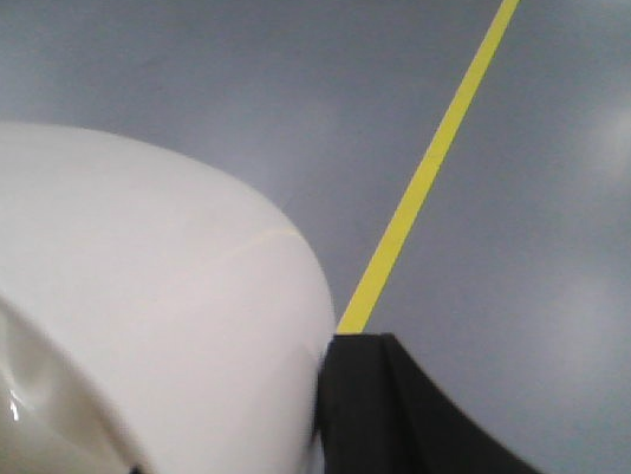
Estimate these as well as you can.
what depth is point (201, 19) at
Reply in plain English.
The photo places point (201, 19) at a depth of 2.19 meters.
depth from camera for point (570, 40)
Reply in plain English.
The distance between the lens and point (570, 40) is 1.96 meters.
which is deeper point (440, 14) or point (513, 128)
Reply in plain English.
When point (440, 14) and point (513, 128) are compared by camera distance, the farther is point (440, 14).
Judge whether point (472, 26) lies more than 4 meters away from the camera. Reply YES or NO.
NO
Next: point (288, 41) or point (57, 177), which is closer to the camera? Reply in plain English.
Between point (288, 41) and point (57, 177), the one closer to the camera is point (57, 177).
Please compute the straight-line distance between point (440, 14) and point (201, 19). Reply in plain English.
Between point (440, 14) and point (201, 19), the distance is 0.89 meters.
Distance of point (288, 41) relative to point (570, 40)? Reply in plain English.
A straight line from point (570, 40) to point (288, 41) would be 0.95 meters long.
